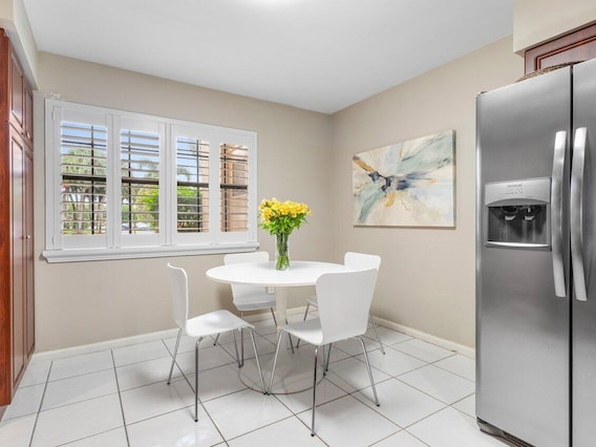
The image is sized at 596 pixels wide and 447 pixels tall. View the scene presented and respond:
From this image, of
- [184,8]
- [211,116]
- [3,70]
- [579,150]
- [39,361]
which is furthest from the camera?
[211,116]

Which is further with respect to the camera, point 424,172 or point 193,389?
point 424,172

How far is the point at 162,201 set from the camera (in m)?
3.14

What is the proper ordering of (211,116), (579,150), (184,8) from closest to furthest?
(579,150)
(184,8)
(211,116)

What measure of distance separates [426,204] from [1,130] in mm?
3153

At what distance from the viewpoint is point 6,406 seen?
196 centimetres

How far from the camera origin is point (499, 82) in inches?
103

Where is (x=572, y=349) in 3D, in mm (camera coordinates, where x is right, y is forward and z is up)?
(1180, 1474, -545)

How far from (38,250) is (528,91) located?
11.4ft

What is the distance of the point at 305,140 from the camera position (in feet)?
13.6

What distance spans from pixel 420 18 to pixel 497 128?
3.67 feet

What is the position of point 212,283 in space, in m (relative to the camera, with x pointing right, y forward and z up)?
(-0.90, 3.44, -0.63)

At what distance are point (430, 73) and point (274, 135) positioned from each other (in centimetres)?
173

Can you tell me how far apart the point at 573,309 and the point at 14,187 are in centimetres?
301

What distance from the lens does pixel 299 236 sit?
406 centimetres

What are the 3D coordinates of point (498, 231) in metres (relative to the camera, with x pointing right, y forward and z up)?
(1.02, 1.73, -0.04)

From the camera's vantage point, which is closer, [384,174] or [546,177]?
[546,177]

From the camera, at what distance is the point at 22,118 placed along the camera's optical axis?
222 cm

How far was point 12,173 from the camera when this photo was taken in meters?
1.91

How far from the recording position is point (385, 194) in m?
3.52

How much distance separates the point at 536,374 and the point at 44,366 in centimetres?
328

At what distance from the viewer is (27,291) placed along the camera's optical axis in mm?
2396

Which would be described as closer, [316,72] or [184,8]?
[184,8]
